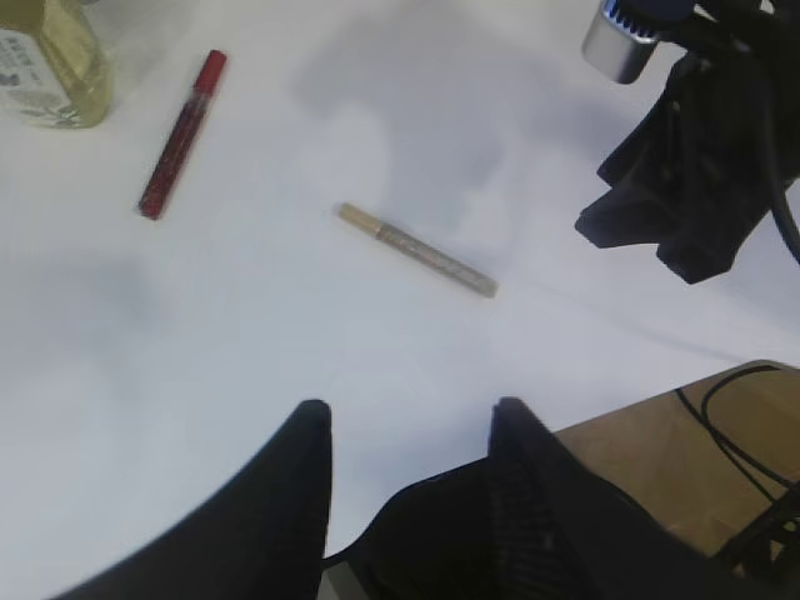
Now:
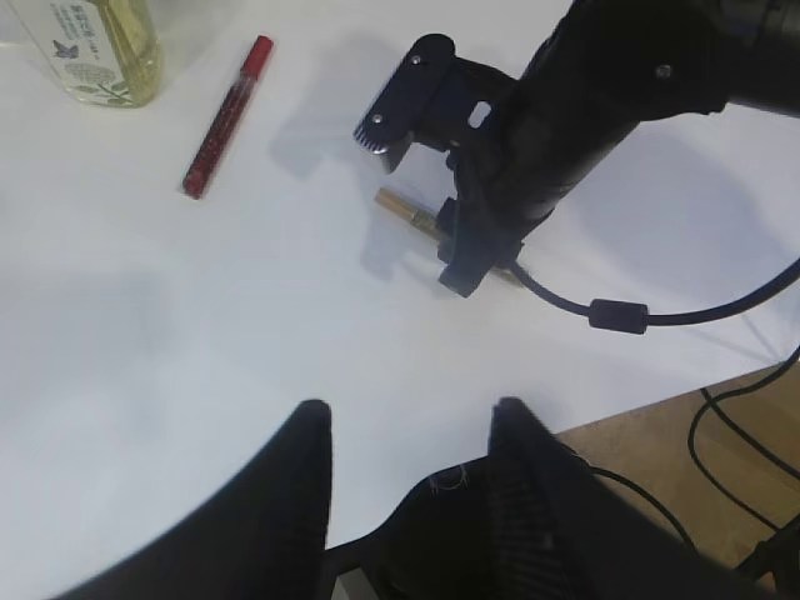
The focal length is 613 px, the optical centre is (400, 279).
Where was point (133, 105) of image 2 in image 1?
[83, 126]
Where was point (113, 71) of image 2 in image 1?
[58, 96]
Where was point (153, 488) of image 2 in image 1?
[121, 519]
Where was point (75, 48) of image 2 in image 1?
[16, 76]
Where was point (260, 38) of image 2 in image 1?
[213, 52]
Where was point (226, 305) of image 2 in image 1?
[189, 329]
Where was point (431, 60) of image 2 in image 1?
moved
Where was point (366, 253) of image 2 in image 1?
[331, 268]
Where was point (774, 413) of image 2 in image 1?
[751, 392]
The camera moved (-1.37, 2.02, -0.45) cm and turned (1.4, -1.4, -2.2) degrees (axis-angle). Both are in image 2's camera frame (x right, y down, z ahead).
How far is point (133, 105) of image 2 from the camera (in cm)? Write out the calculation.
In image 1: (83, 126)
Lens distortion: small
Without the rotation = (83, 126) rotated by (-1.4, 1.4, 2.2) degrees = (109, 132)
Disparity in y = 132 - 105 = 27 px
Pixels from centre = 132 - 279 = -147 px
Depth = (focal length * move down - pixels from centre * move ahead) / disparity = (613 * 2.02 - (-147) * (-0.45)) / 27 = (1238.26 - 66.15) / 27 = 1172.11 / 27 = 43.4 cm
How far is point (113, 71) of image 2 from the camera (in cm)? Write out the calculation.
In image 1: (58, 96)
Lens distortion: small
Without the rotation = (58, 96) rotated by (-1.4, 1.4, 2.2) degrees = (87, 102)
Disparity in y = 102 - 71 = 31 px
Pixels from centre = 102 - 279 = -177 px
Depth = (focal length * move down - pixels from centre * move ahead) / disparity = (613 * 2.02 - (-177) * (-0.45)) / 31 = (1238.26 - 79.65) / 31 = 1158.61 / 31 = 37.4 cm
